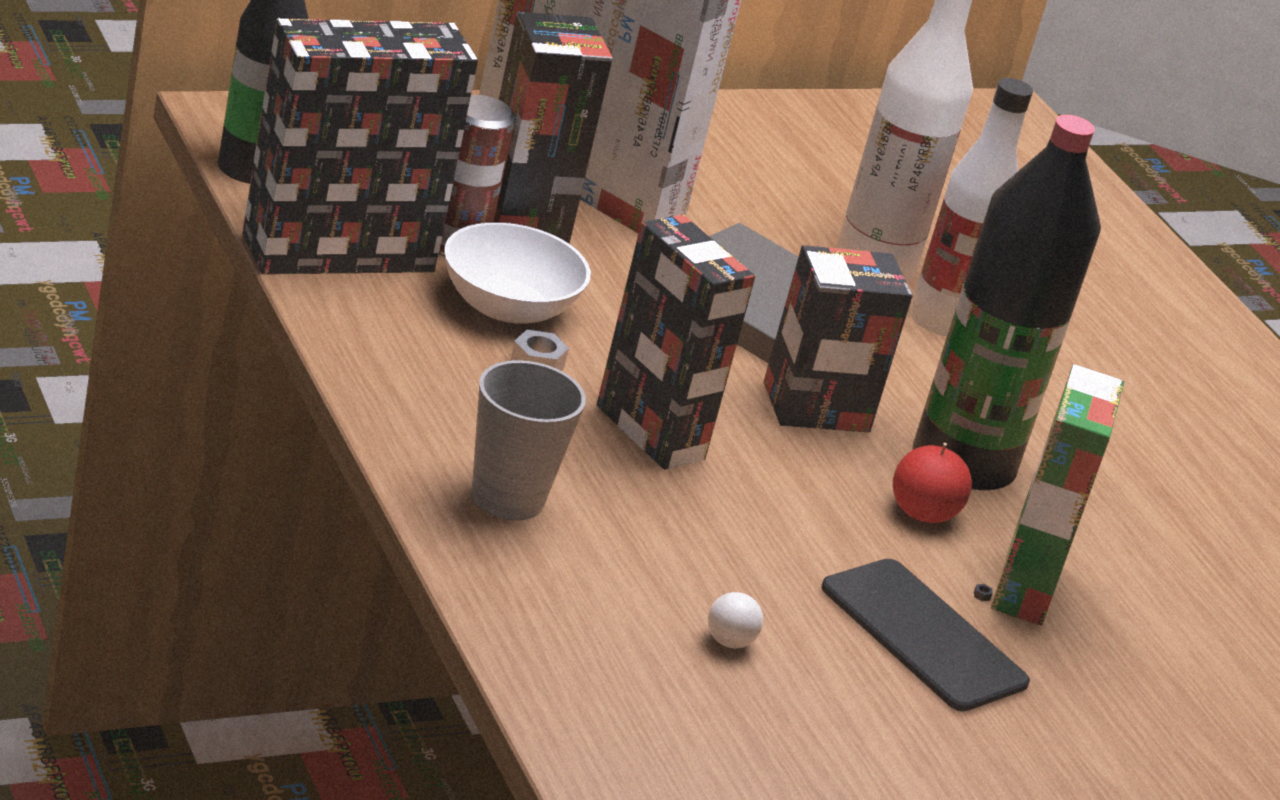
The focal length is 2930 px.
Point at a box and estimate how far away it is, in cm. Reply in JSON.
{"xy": [837, 338], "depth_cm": 232.5}
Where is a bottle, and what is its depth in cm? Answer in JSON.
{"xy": [969, 207], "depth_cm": 247.9}
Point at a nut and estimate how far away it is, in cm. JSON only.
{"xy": [540, 349], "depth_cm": 236.9}
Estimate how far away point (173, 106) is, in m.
2.592
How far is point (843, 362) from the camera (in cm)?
234.0
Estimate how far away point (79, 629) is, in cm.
297.7
